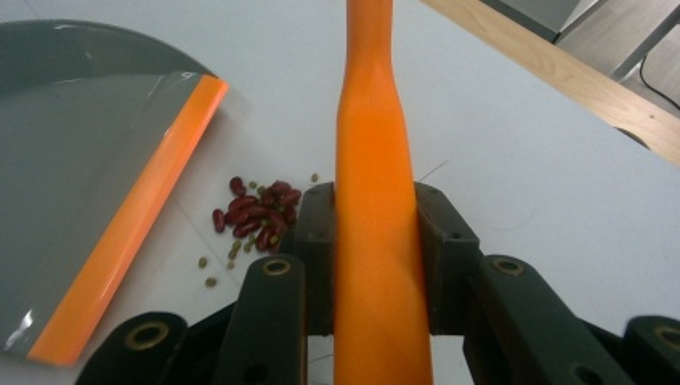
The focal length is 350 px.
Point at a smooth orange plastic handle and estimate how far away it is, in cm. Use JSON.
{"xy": [380, 332], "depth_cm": 7.5}
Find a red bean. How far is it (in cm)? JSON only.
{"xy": [218, 215], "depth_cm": 19.9}
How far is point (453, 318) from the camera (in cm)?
7.9
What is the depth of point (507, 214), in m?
0.225
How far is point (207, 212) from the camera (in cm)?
20.2
